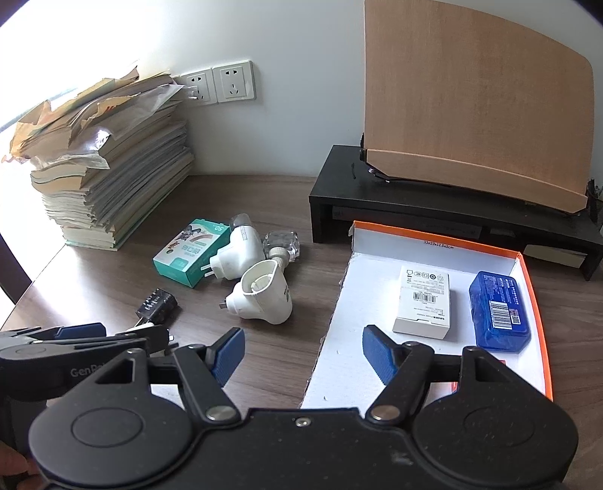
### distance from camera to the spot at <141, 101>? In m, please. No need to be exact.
About 0.38 m.

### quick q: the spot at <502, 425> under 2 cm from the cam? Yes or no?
no

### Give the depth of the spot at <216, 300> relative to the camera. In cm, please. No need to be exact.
Roughly 34 cm.

